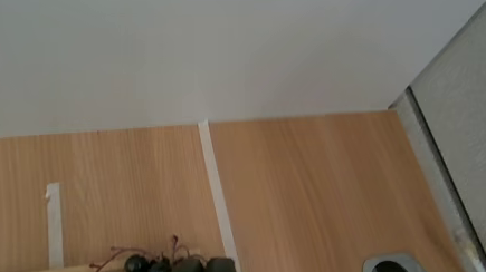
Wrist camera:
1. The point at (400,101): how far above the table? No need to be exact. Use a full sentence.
Measured up from the table, the point at (400,101) is at 2 cm.
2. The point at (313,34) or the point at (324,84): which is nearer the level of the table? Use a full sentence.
The one that's lower is the point at (324,84).
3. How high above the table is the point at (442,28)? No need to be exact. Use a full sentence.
Measured up from the table, the point at (442,28) is at 15 cm.
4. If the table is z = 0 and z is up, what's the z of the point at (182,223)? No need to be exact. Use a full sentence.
Measured up from the table, the point at (182,223) is at 0 cm.
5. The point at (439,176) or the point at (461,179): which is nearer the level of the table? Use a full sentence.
The one that's lower is the point at (439,176).
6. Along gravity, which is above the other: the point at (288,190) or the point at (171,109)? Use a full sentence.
Of the point at (288,190) and the point at (171,109), the point at (171,109) is higher.
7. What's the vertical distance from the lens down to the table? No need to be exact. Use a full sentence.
The lens's height over the table is 43 cm.
